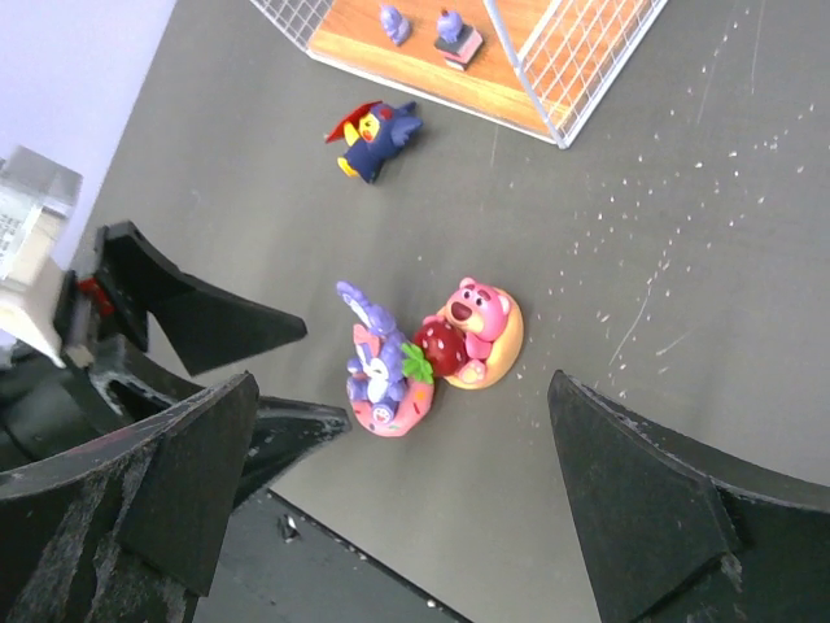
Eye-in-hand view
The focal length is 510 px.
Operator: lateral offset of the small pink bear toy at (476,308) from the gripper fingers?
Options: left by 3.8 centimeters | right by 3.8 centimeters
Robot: right by 3.8 centimeters
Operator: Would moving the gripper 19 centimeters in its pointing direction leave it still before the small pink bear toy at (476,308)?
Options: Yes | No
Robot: No
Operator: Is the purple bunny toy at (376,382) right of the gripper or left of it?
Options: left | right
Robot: left
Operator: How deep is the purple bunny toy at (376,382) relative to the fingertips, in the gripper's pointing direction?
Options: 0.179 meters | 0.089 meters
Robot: 0.089 meters
